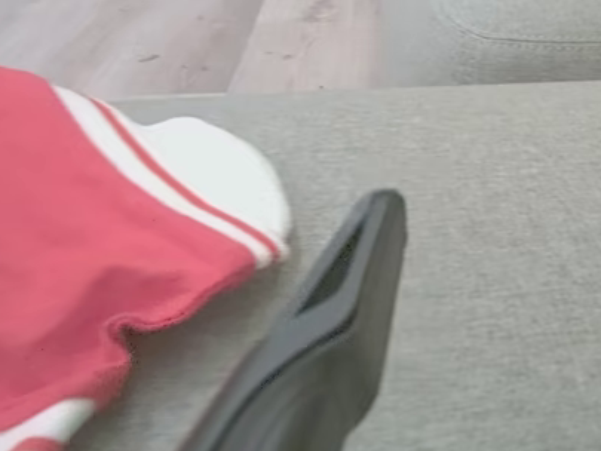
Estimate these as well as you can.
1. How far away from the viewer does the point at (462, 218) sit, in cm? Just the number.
23.2
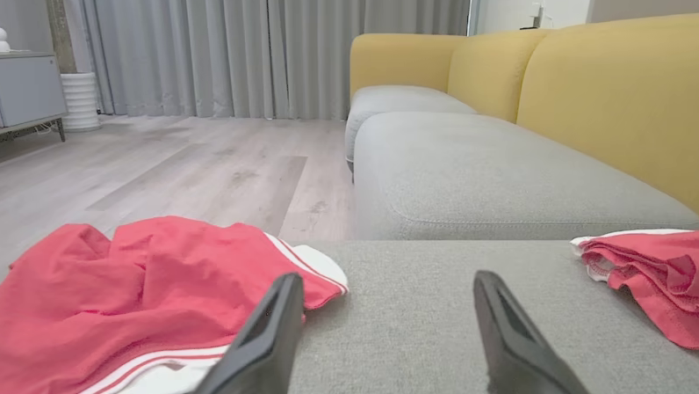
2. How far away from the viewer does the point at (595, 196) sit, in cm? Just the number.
68.7
